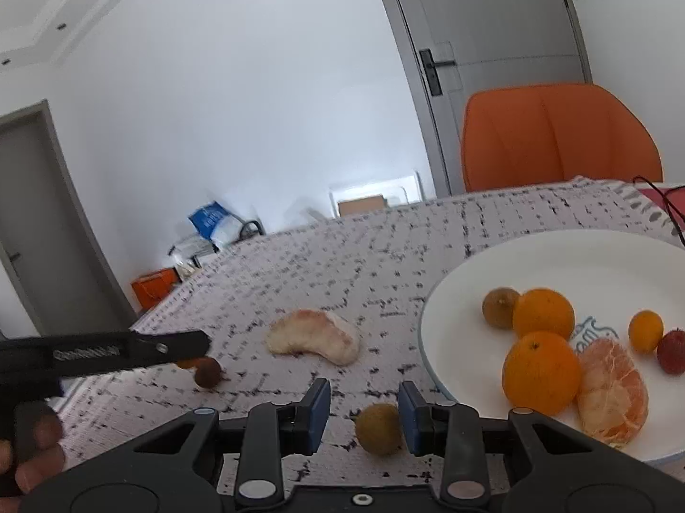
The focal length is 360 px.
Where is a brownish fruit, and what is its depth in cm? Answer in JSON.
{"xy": [499, 303], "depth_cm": 21.1}
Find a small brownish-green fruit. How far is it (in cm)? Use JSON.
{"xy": [377, 425], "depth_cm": 16.3}
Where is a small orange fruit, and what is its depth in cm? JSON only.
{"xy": [541, 367], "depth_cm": 14.4}
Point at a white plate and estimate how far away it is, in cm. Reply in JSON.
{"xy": [612, 275], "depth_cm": 21.0}
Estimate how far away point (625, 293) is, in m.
0.199
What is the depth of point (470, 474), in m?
0.061
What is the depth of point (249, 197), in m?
1.903
